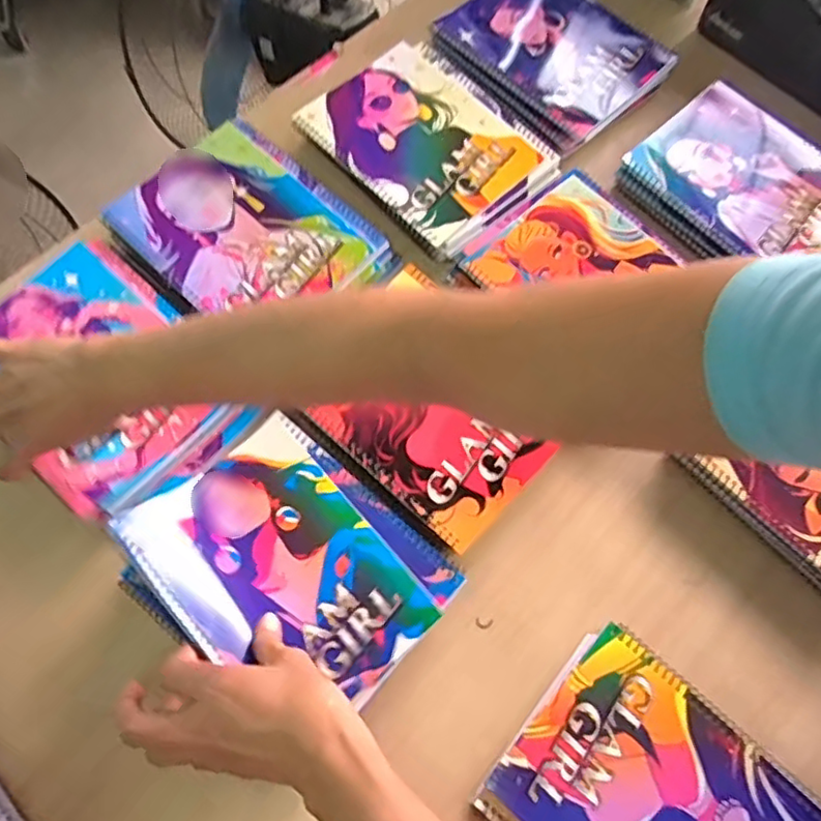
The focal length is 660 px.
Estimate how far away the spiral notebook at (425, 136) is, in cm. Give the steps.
Opposite edges: (355, 74), (503, 212)
True span: about 19.0 cm
Span in pixels = sqrt((503 - 355)^2 + (212 - 74)^2) = 202 px
Distance = focal length * true span / span in pixels = 660 * 19.0 / 202 = 62.1 cm
